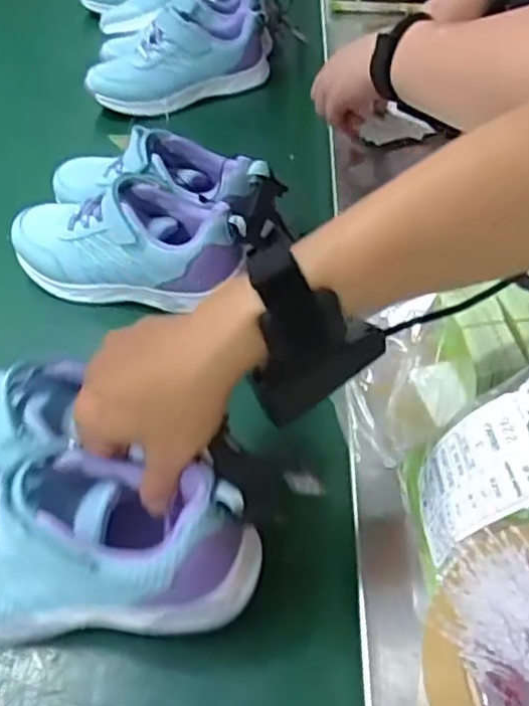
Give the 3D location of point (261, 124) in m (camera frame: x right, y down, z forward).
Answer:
(-0.002, -0.282, 0.858)

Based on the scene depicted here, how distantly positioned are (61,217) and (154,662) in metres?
0.379

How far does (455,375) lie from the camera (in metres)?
0.436

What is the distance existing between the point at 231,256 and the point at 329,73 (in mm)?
230

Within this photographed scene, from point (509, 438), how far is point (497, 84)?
0.926 ft

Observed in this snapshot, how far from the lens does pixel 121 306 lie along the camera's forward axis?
57.2 centimetres

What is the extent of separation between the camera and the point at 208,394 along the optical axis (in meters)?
0.307

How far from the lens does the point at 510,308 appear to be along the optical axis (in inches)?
15.81

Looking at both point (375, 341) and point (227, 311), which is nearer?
point (227, 311)

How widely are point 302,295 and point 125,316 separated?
320 millimetres

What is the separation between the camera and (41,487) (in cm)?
37.0

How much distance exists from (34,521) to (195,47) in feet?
2.134

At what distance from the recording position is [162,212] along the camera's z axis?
57.2 centimetres

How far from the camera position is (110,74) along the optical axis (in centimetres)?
81.3

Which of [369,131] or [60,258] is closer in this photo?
[60,258]

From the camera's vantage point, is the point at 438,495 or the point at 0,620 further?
the point at 0,620

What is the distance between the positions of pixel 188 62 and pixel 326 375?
23.27 inches

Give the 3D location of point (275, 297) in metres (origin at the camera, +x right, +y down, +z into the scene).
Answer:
(0.005, -0.023, 0.285)

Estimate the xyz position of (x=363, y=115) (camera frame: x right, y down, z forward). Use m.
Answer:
(0.097, -0.229, 0.667)

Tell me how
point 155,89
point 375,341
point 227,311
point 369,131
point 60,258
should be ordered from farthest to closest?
1. point 155,89
2. point 369,131
3. point 60,258
4. point 375,341
5. point 227,311

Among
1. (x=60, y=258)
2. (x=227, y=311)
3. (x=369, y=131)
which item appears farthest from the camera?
(x=369, y=131)

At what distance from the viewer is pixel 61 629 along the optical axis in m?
0.361

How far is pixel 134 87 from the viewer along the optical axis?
80.9 centimetres
